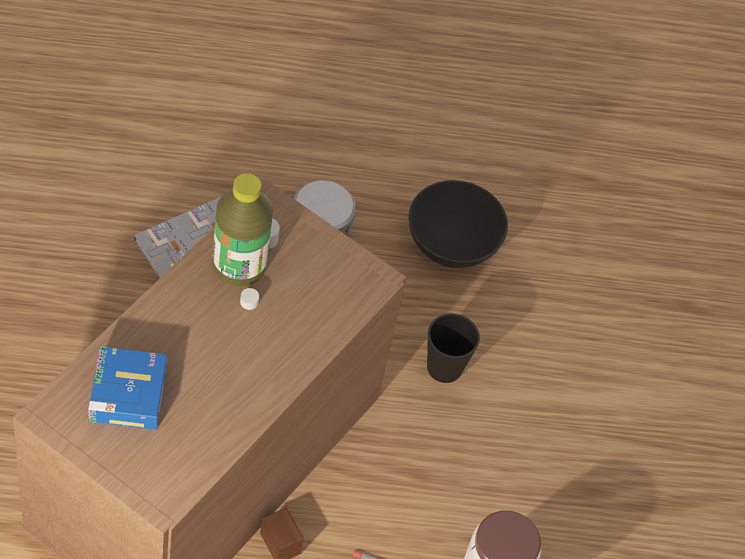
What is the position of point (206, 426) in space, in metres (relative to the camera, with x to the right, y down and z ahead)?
(-0.182, 0.161, 2.058)

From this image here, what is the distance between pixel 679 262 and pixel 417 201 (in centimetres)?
37.5

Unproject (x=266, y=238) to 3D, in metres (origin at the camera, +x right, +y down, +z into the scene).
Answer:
(-0.119, -0.046, 2.109)

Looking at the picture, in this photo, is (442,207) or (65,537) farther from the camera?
(442,207)

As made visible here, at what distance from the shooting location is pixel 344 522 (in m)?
2.31

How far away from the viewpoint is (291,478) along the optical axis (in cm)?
228.2

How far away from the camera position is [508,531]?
2.19 meters

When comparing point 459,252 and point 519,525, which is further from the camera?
point 459,252

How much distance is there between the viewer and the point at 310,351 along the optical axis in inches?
83.71

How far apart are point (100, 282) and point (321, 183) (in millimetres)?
329

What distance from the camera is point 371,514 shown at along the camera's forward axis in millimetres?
2324

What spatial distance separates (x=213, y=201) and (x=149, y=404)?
56.2 cm

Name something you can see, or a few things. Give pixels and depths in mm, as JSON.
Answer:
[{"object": "bottle", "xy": [242, 232], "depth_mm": 2074}, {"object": "block", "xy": [281, 535], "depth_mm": 2244}]

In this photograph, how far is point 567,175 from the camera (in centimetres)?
265.2

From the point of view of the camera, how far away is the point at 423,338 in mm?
2475

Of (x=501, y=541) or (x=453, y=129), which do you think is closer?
(x=501, y=541)

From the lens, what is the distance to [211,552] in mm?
2171

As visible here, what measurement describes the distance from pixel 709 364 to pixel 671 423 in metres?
0.11
